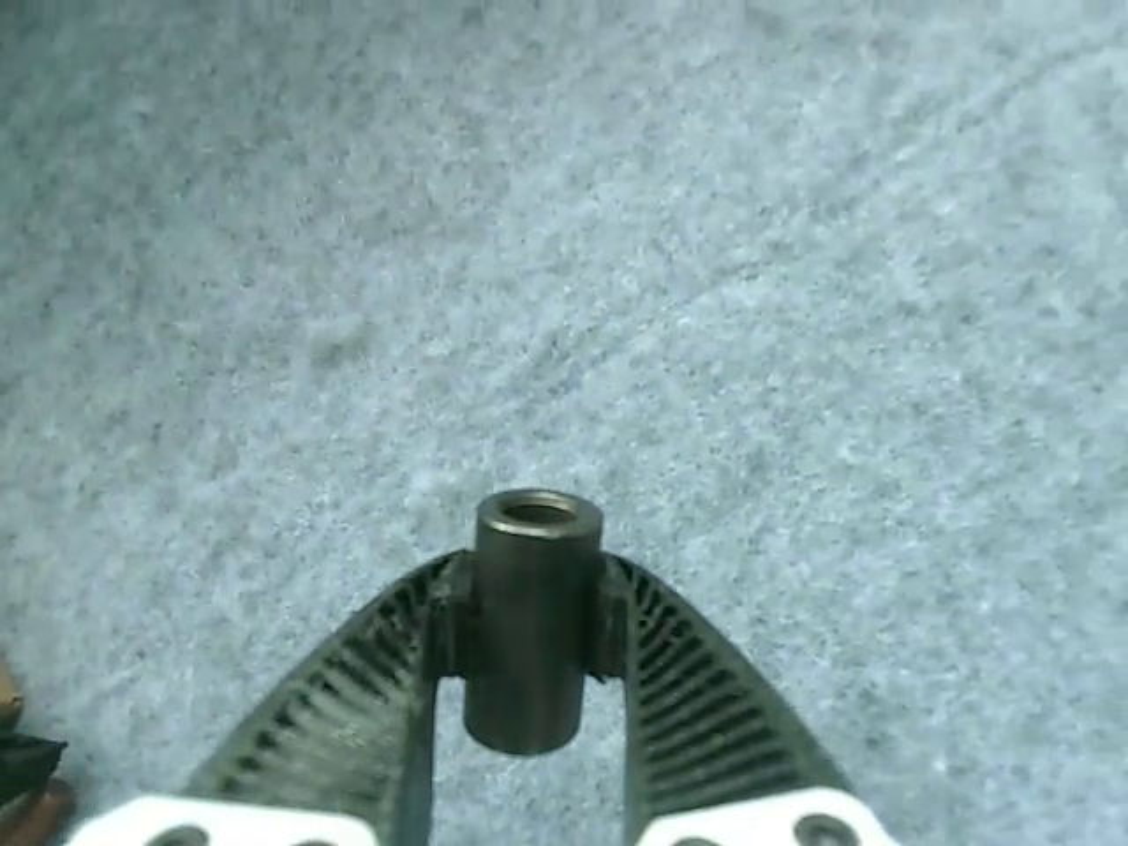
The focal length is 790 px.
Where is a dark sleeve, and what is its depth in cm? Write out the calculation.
Pixel: (533, 617)
Edge pixels: (452, 619), (599, 624)
Size in the image = √((599 - 452)² + (624 - 619)²) = 147 px
Physical size ≈ 2.1 cm
Depth = focal length · physical size / size in the image = 790 · 2.1 / 147 = 11.3 cm
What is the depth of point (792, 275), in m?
0.171
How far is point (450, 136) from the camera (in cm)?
19.9
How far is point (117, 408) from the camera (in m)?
0.205
